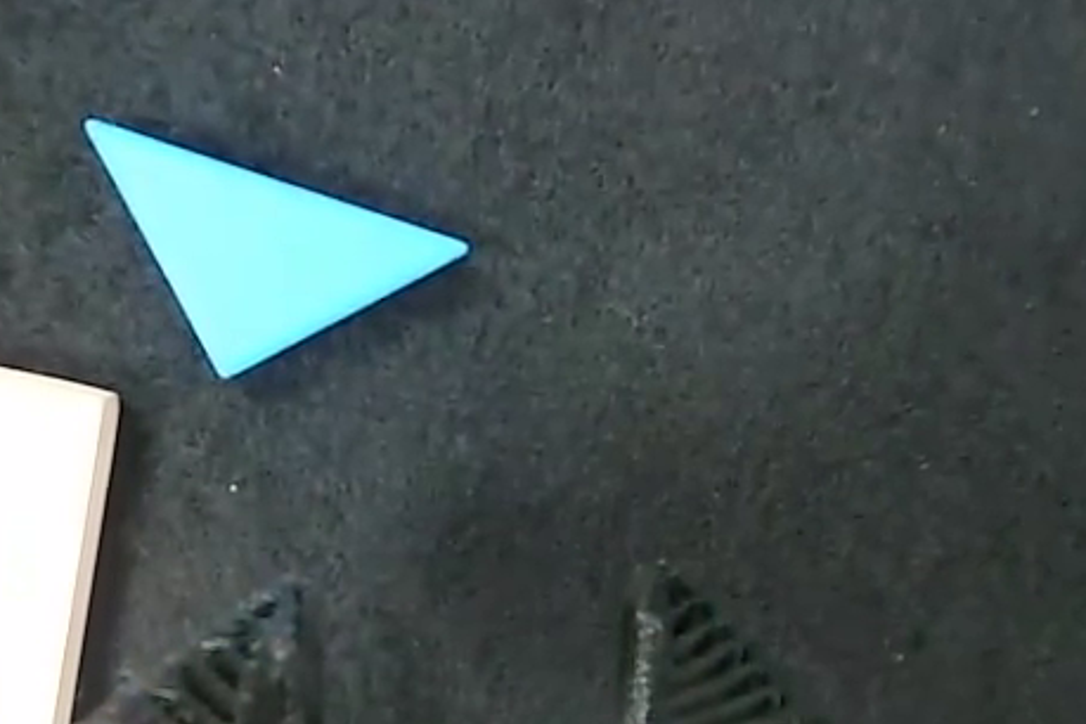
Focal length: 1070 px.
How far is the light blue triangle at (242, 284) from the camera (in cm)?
12.8
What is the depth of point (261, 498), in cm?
14.3
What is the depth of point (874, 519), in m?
0.14
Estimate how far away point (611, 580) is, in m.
0.14
